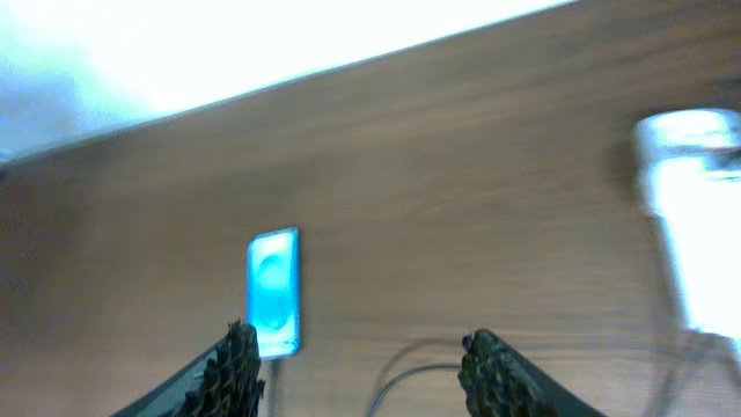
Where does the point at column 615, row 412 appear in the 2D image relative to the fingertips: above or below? below
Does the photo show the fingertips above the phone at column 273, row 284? no
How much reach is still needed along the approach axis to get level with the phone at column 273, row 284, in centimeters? 33.7 cm
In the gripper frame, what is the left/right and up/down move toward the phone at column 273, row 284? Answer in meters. left by 0.126 m, down by 0.228 m
